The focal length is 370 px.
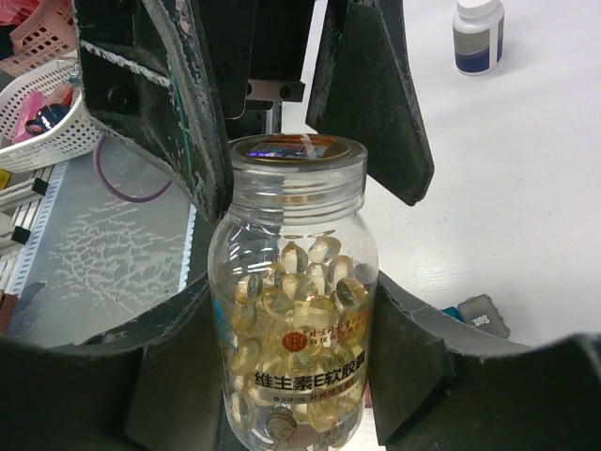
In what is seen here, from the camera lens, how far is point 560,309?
0.299m

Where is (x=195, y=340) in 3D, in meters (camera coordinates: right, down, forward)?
(-0.026, 0.029, 0.092)

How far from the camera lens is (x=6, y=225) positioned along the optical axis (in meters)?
0.679

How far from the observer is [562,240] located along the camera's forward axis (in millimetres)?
321

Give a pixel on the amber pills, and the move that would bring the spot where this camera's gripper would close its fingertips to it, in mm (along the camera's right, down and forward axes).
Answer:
(282,291), offset (-3, -1, -61)

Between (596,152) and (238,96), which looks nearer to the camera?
(238,96)

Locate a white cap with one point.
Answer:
[476, 7]

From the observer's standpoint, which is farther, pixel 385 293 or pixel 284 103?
pixel 284 103

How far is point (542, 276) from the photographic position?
31.5cm

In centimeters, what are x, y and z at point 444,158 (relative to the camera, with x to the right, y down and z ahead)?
(15.9, -7.5, 40.2)

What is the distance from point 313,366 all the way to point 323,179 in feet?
0.151

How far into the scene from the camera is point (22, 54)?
30.97 inches

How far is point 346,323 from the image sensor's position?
0.093 metres

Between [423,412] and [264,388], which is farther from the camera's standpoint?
[264,388]

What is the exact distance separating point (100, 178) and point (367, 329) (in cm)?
67.4

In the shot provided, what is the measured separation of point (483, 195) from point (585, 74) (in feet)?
0.559

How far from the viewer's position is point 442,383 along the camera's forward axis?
0.201 ft

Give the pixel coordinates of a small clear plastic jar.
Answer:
(293, 310)

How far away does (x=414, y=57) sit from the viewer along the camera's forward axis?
1.583 feet

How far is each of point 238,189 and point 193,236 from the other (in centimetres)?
43.3
